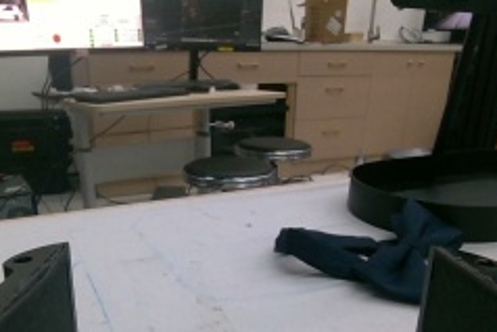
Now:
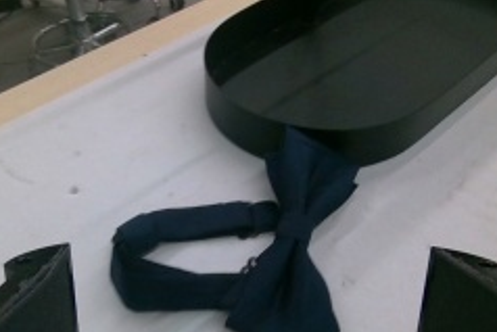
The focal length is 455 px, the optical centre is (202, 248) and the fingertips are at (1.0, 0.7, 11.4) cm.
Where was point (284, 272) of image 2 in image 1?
[402, 258]
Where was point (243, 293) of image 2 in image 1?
[370, 262]
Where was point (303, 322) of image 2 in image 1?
[414, 285]
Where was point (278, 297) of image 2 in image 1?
[396, 270]
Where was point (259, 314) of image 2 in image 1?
[382, 274]
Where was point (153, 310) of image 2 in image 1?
[302, 272]
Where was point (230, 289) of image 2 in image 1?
[361, 261]
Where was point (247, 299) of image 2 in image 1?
[373, 264]
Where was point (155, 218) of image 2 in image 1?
[309, 232]
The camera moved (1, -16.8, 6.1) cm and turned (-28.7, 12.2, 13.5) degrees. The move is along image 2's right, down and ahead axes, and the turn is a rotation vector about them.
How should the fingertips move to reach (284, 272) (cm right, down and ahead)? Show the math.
Match in image 1: (402, 258)
Lens distortion: small
With the camera's turn undone = (402, 258) rotated by (28.7, -12.2, -13.5) degrees = (282, -21)
Disparity in y = -21 − 272 = -293 px
Pixels from centre = -21 − 248 = -269 px
Depth = (focal length × move down − pixels from centre × move ahead) ÷ disparity = (455 × (-16.8) − (-269) × 6.1) ÷ (-293) = (-7644 − (-1640.9)) ÷ (-293) = -6003.1 ÷ (-293) = 20.5 cm
Right of the camera = (x − centre x) × depth ÷ focal length = (284 − 202) × 20.5 ÷ 455 = 3.7 cm
Down from the camera = (y − centre y) × depth ÷ focal length = (272 − 248) × 20.5 ÷ 455 = 1.1 cm
Offset = (right, down, depth) − fingertips = (3.7, 1.1, 20.5) − (1.0, 0.7, 11.4) = (2.7, 0.4, 9.1) cm
Between the fingers? no
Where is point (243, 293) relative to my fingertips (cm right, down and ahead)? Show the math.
Match in image 1: (370, 262)
Lens distortion: small
With the camera's turn undone = (370, 262) rotated by (28.7, -12.2, -13.5) degrees = (250, -9)
Disparity in y = -9 − 293 = -302 px
Pixels from centre = -9 − 248 = -257 px
Depth = (focal length × move down − pixels from centre × move ahead) ÷ disparity = (455 × (-16.8) − (-257) × 6.1) ÷ (-302) = (-7644 − (-1567.7)) ÷ (-302) = -6076.3 ÷ (-302) = 20.1 cm
Right of the camera = (x − centre x) × depth ÷ focal length = (243 − 202) × 20.1 ÷ 455 = 1.8 cm
Down from the camera = (y − centre y) × depth ÷ focal length = (293 − 248) × 20.1 ÷ 455 = 2.0 cm
Offset = (right, down, depth) − fingertips = (1.8, 2.0, 20.1) − (1.0, 0.7, 11.4) = (0.8, 1.3, 8.7) cm
Between the fingers? no
